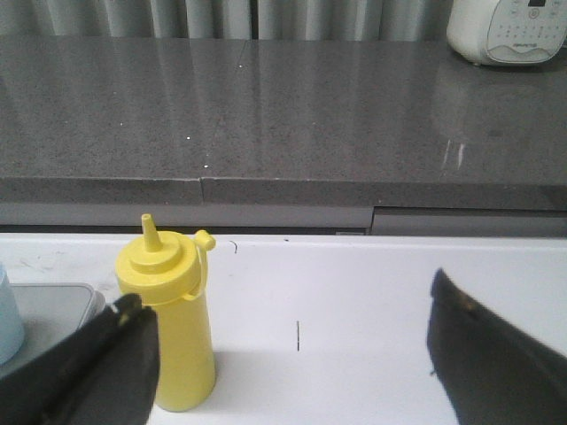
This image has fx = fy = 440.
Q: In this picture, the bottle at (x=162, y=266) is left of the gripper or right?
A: left
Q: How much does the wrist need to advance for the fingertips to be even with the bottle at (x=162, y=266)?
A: 17.3 centimeters
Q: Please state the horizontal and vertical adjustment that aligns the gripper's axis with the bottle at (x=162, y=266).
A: left 8.7 centimeters, down 7.8 centimeters
